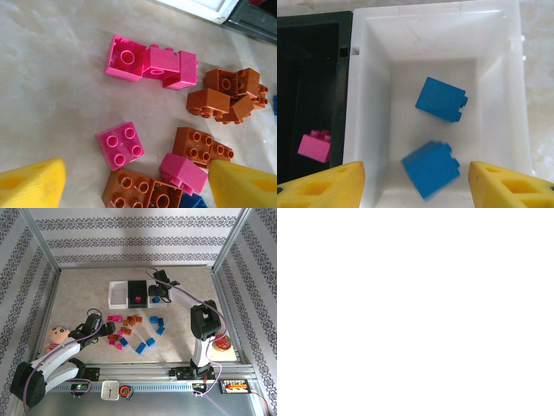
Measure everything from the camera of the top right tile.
(1) Left or right of the claw is the white bin seen at <370, 86>? Answer in a sentence.
Solution: To center on the white bin seen at <370, 86>, the arm must translate left.
(2) Left or right of the claw is the black bin seen at <316, 26>? Answer in a sentence.
Solution: To center on the black bin seen at <316, 26>, the arm must translate left.
(3) would 60 mm of forward travel leave the gripper short of the black bin seen at <316, 26>
Solution: Yep
(4) How far in front of the end effector tip, along its axis, is the white bin seen at <370, 86>? No need to be exact. Answer in a sentence.
Solution: Ignoring sideways offset, the white bin seen at <370, 86> is ahead of the fingertips along the approach axis by 62 mm.
